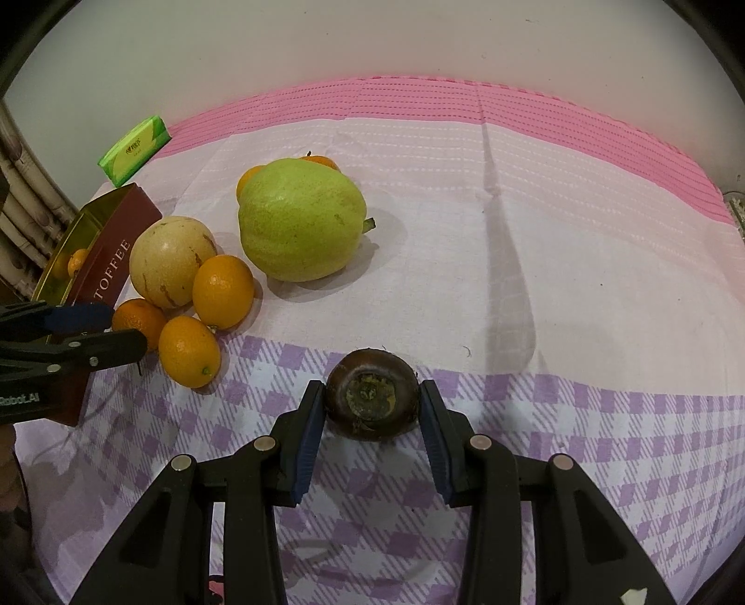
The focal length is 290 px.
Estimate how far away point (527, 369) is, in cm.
10.9
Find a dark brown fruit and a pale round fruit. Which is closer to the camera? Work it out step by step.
Dark brown fruit: pixel (373, 387), depth ≈ 10.6 cm
Pale round fruit: pixel (166, 257), depth ≈ 12.8 cm
Depths: 10.6 < 12.8
Closer to the camera: dark brown fruit
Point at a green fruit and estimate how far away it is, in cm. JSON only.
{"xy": [301, 213], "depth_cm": 11.1}
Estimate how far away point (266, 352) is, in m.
0.141
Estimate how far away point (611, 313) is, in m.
0.125
